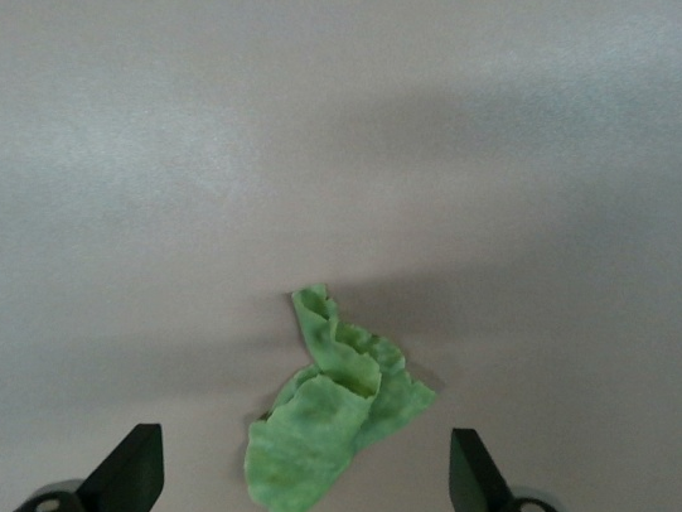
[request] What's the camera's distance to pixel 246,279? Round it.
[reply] The depth is 25 centimetres.
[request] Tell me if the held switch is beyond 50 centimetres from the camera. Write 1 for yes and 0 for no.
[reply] This photo doesn't show any held switch.
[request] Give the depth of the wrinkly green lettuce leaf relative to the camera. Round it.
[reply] 24 centimetres.
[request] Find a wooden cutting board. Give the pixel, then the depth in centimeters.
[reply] This photo doesn't show any wooden cutting board.
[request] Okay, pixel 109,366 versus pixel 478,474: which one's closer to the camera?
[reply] Pixel 478,474, it seems.
